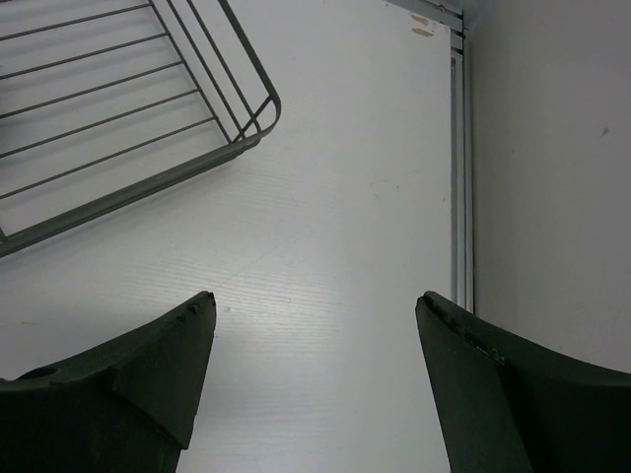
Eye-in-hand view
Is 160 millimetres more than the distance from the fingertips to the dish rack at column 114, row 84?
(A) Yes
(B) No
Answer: B
